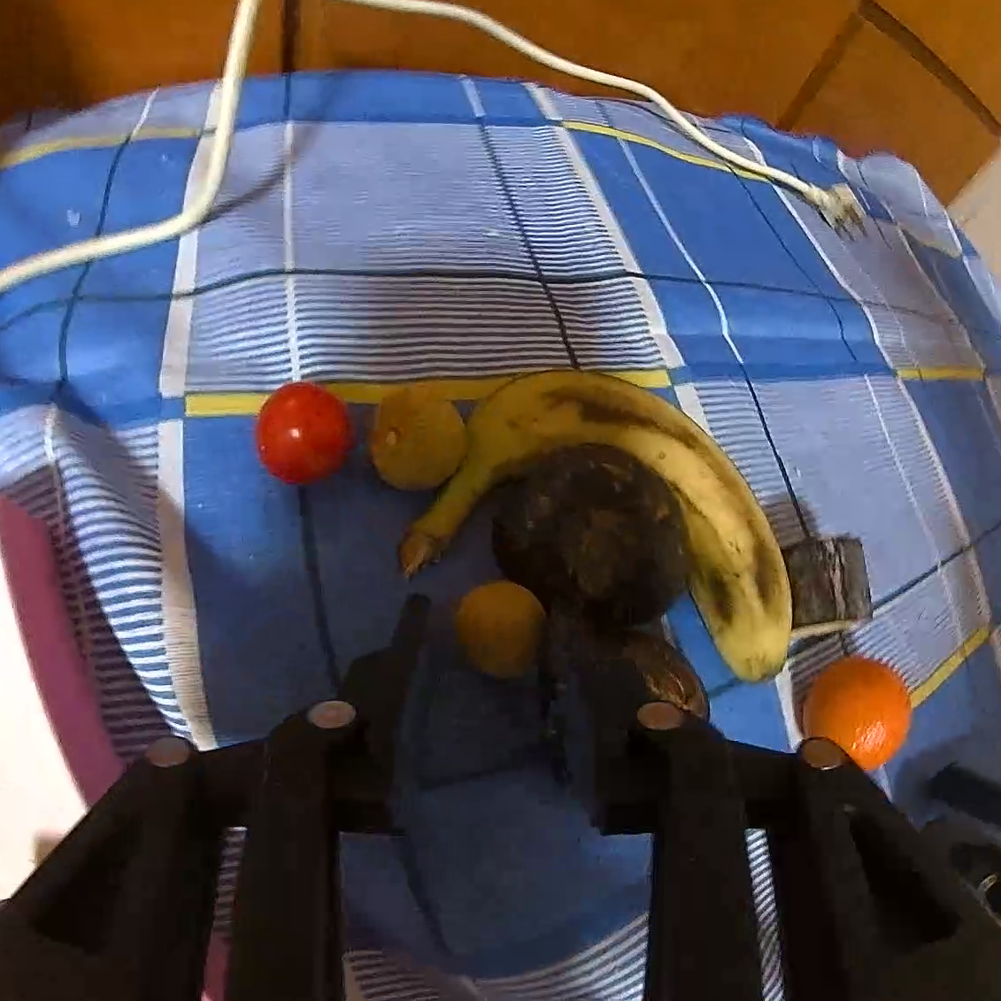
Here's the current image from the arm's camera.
Operator: If you faced the camera, which of your ears, left or right, would be farther from the dark cut chunk?
Robot: right
Operator: If you packed items into a bag while scanning the picture left to right, would the dark round fruit located at (589, 546) go in after the red tomato located at (304, 433)?
Robot: yes
Operator: Reading the photo as a north-up map, which of the small yellow fruit located at (501, 627) or the small greenish-yellow fruit located at (419, 440) would you reach first when walking in from its southern edge?
Robot: the small yellow fruit
Operator: If the spotted banana and the red tomato located at (304, 433) were packed into a tray keeping their left-to-right order from the photo, which end would the spotted banana go in, left or right?
Robot: right
Operator: Which would a vertical shutter slit moving right-to-left across the frame expose first, the spotted banana or the small yellow fruit located at (501, 627)?
Robot: the spotted banana
Operator: Which way should I slide the crop box to centre the dark cut chunk, left or right?
Robot: right
